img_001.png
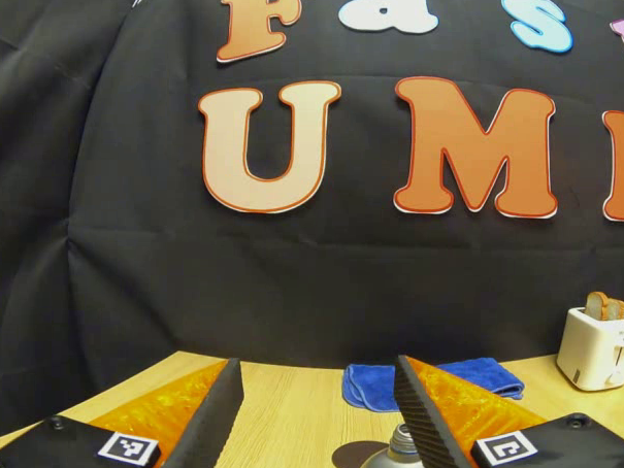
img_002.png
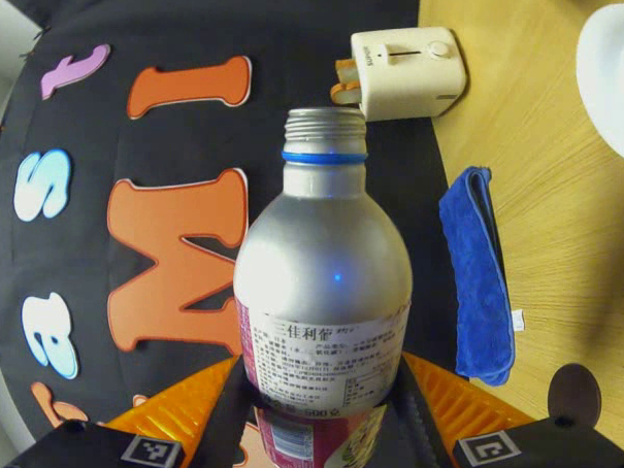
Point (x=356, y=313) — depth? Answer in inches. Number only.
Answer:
3.4
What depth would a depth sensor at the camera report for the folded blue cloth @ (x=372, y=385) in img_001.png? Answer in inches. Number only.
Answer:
20.5
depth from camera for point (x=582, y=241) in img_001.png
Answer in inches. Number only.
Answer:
20.7
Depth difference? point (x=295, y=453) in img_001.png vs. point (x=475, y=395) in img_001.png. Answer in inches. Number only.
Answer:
9.6
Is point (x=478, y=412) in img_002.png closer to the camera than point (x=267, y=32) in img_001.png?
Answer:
Yes
